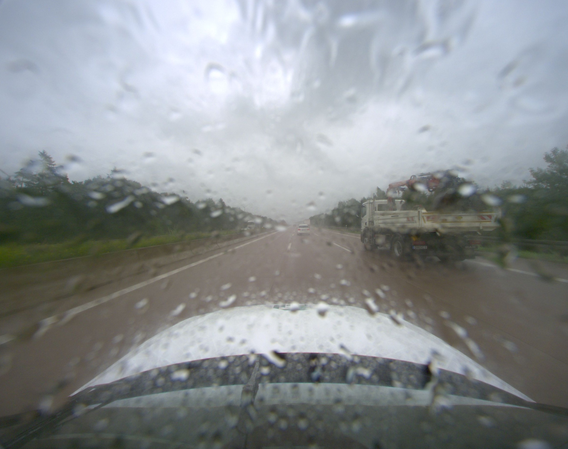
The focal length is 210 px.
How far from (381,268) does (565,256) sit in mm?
9164

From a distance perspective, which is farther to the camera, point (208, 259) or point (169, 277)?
point (208, 259)

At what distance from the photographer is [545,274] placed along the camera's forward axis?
19.4 ft

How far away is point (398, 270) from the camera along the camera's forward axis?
6836 millimetres

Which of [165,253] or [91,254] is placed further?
[165,253]

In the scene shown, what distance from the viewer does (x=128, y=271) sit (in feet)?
21.4

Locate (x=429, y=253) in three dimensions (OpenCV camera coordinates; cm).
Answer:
(427, 91, 643)

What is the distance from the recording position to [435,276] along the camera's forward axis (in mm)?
6166

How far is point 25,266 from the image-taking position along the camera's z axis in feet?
13.8

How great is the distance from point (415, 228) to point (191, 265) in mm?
8385

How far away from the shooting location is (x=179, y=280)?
5.89 meters

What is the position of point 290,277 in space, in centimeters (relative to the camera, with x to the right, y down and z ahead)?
(6, 156, 624)

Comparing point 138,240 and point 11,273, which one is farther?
point 138,240

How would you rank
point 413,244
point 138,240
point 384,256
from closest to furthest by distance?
point 413,244 < point 138,240 < point 384,256

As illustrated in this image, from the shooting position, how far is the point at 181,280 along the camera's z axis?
5943 millimetres

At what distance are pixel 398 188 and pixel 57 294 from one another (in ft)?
40.1

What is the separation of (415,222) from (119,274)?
929 cm

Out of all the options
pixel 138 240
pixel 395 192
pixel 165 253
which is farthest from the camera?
pixel 395 192

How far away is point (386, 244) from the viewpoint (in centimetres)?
992

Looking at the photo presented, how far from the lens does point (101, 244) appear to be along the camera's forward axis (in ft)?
20.1

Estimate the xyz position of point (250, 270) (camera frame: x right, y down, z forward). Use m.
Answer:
(-1.30, 1.60, 7.29)

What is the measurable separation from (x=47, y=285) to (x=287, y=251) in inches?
360

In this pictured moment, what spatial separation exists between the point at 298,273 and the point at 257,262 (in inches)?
92.5
